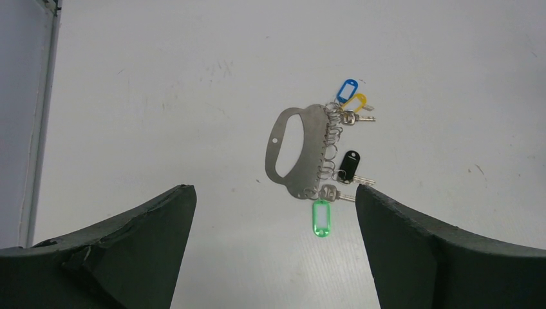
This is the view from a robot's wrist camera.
Please report the distance between the lens and the blue tag. Use inches.
Answer:
approximately 17.5 inches
Along the line the hand is pointing, how far ahead of the fingertips does the silver key at (351, 117) lie, in inches?
Answer:
approximately 9.4 inches
State whether the blue tag appears left or right of the gripper.
Answer:
right
Determine whether the silver key at (351, 117) is positioned to the right of the gripper in the frame.
Answer:
yes
